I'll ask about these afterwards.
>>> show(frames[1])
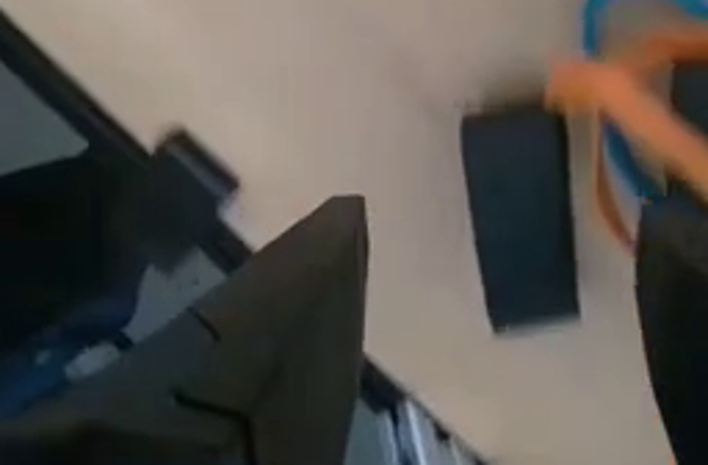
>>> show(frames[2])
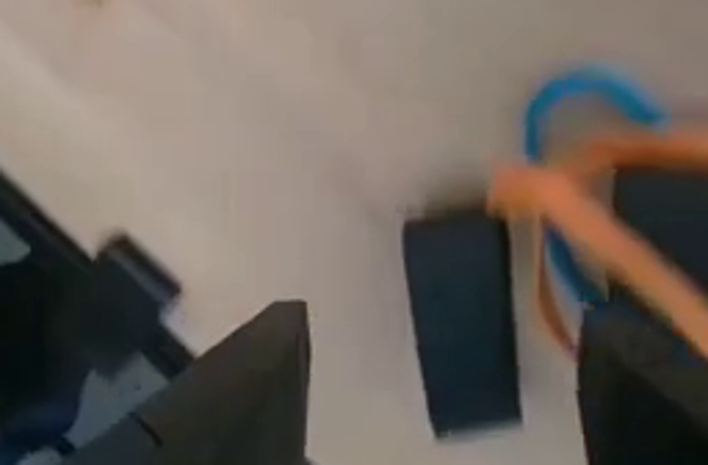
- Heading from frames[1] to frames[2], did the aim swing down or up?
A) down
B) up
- B
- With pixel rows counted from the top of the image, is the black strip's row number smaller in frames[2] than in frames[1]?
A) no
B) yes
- A
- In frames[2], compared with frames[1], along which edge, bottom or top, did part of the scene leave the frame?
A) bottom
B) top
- A
